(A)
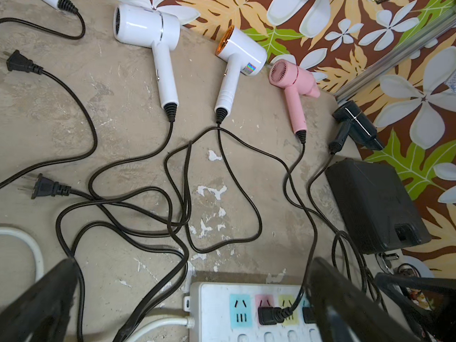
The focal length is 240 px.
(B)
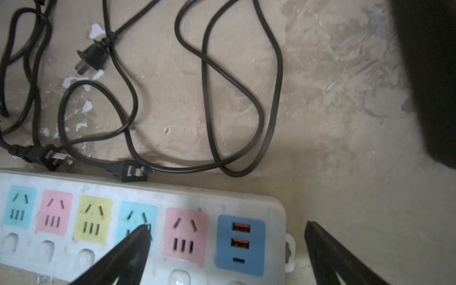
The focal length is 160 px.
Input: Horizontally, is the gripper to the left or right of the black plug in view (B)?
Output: right
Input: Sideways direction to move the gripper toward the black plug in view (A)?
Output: left
